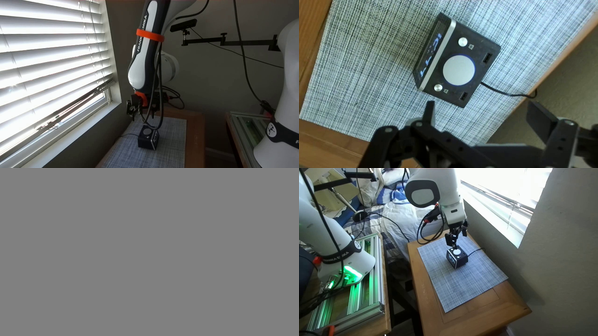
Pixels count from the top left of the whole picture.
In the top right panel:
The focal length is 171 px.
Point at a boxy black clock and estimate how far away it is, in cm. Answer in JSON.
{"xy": [457, 61], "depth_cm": 20.7}
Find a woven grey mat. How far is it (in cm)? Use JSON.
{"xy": [369, 69], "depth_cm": 26.6}
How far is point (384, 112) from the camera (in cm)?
30.8
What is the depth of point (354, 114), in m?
0.301
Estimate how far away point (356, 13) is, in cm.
22.8
